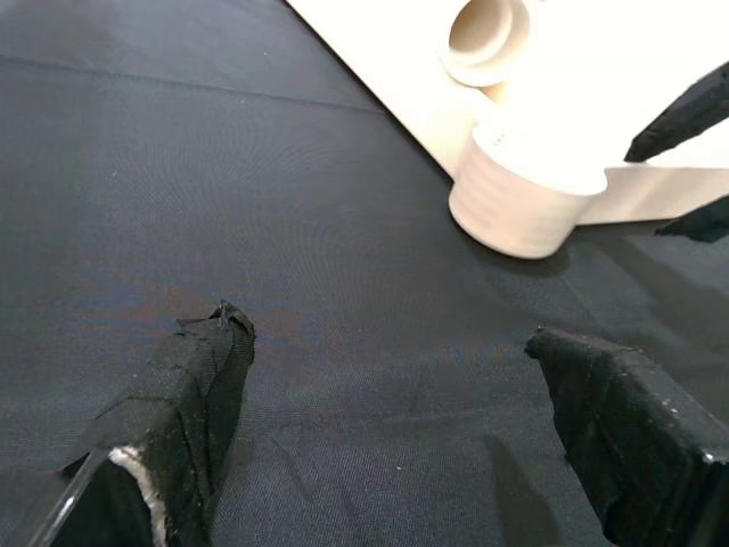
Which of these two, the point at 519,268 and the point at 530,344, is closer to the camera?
the point at 530,344

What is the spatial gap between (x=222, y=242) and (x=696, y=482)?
0.174m

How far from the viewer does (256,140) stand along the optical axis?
10.41 inches

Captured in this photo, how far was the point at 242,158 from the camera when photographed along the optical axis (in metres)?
0.247

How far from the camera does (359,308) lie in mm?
185

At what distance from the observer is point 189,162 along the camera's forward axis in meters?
0.231

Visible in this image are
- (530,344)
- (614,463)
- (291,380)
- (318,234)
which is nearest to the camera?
(614,463)

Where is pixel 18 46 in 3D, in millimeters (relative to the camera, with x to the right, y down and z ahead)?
(-206, -133, 274)

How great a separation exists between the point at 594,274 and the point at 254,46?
306 millimetres

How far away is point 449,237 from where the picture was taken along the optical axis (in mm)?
239

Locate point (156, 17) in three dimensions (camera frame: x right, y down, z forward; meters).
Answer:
(-0.166, -0.200, 0.364)

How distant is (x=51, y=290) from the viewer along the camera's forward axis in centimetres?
15.4

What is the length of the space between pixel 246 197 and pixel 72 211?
0.072 meters

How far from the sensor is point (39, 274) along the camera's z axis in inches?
6.21

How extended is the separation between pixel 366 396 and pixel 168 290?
0.263ft

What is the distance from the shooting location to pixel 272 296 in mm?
178

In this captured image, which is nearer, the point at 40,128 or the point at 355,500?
the point at 355,500

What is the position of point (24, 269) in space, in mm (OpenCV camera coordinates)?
(-117, -1, 158)

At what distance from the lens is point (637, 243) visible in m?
0.295

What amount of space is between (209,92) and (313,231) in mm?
144

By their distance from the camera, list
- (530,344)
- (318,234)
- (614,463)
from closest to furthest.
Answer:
(614,463) < (530,344) < (318,234)

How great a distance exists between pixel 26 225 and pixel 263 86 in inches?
7.59
